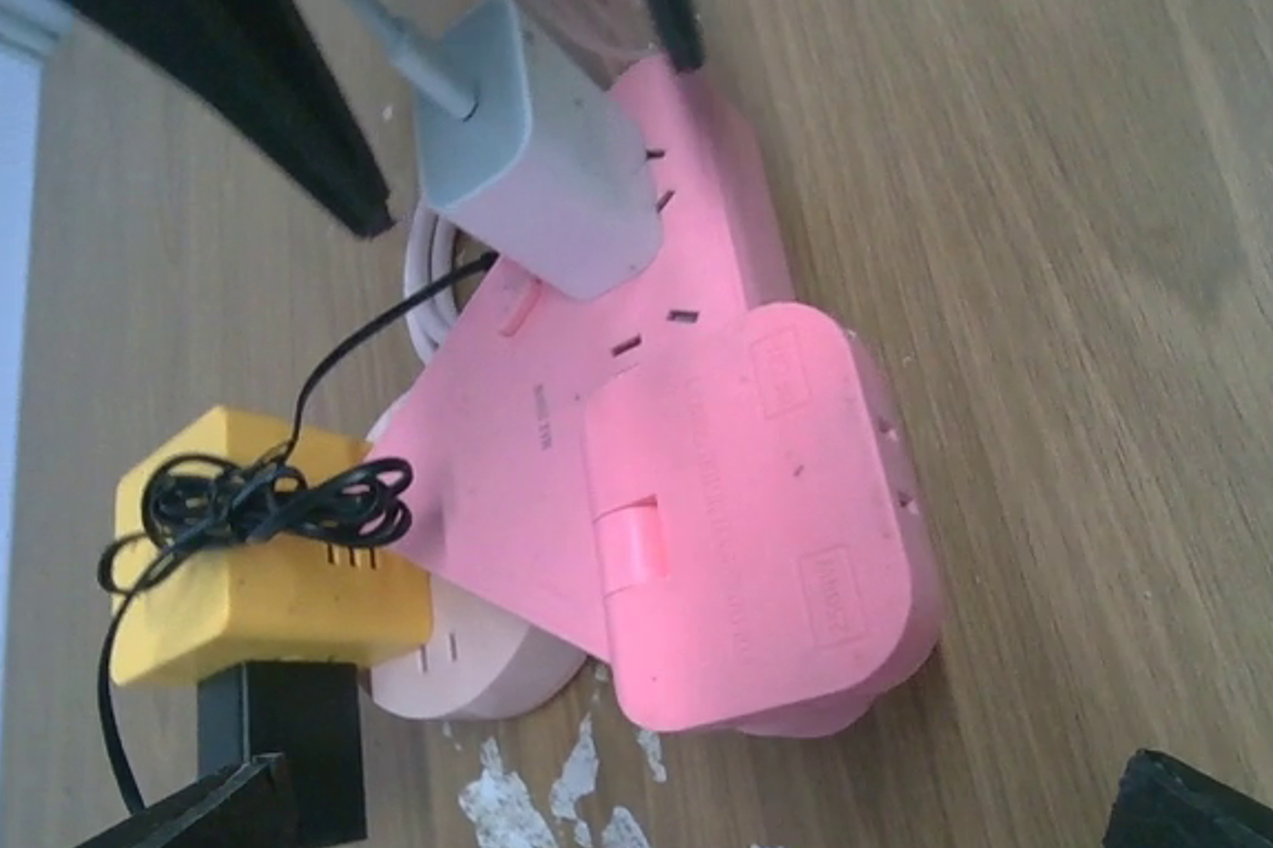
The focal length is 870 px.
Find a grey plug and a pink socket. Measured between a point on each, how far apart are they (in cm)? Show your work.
Grey plug: at (539, 160), depth ≈ 15.1 cm
Pink socket: at (738, 512), depth ≈ 14.0 cm
Difference across the image ≈ 7.0 cm
Depth difference = 15.1 - 14.0 = 1.1 cm
Straight-line distance = √(difference across the image² + depth difference²) = √(7.0² + 1.1²) = 7.1 cm
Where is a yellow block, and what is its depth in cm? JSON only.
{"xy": [249, 590], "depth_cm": 20.1}
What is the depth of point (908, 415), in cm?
19.9
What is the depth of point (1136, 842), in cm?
8.6
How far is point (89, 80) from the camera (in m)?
0.612
